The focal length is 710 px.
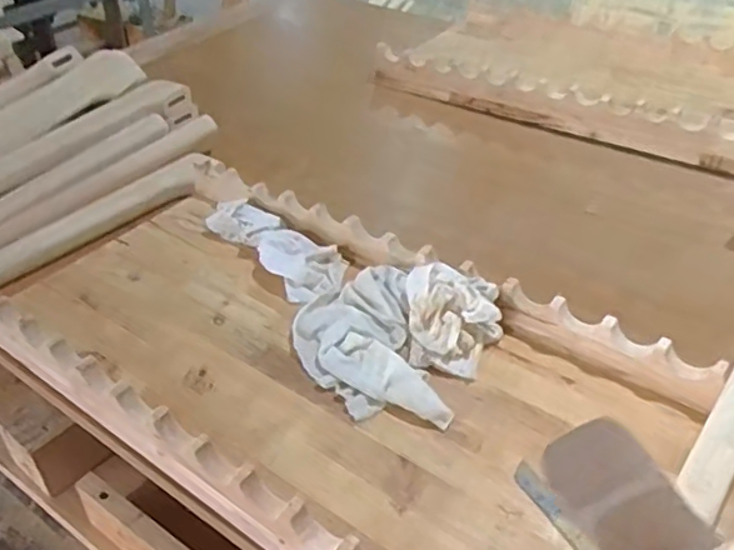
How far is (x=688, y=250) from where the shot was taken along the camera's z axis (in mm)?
895

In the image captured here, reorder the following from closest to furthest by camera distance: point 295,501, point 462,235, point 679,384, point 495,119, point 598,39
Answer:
1. point 295,501
2. point 679,384
3. point 462,235
4. point 495,119
5. point 598,39

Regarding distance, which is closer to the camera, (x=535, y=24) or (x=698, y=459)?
(x=698, y=459)

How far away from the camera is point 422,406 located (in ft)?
2.081

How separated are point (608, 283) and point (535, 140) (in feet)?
1.200

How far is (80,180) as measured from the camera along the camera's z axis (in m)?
0.897

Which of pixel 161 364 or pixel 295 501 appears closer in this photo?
pixel 295 501

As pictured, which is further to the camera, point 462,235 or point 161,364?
point 462,235

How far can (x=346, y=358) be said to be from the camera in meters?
0.680

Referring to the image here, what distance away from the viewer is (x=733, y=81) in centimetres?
122.8

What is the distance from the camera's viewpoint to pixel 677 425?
2.076ft

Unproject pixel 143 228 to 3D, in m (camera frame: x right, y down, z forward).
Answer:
(-0.287, -0.060, 0.893)

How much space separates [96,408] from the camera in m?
0.604

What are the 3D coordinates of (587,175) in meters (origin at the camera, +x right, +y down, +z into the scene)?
(0.312, -0.142, 1.029)

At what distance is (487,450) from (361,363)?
5.49 inches

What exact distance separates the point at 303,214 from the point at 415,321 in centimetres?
22.8

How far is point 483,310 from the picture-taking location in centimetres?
69.4

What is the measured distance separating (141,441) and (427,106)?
810 mm

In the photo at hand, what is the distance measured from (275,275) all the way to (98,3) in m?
2.131

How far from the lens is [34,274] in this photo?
0.813 m

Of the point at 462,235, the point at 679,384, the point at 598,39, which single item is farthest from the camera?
the point at 598,39

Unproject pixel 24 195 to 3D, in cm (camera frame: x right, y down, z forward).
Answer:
(-41.1, -9.5, 82.6)

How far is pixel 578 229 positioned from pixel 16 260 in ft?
2.295
